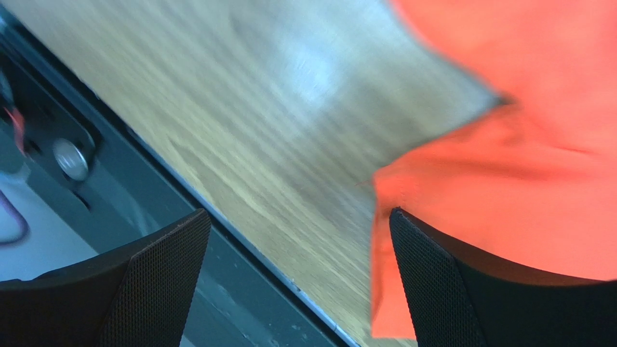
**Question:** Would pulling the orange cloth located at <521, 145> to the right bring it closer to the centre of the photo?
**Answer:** No

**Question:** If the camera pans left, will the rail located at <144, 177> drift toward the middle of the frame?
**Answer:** Yes

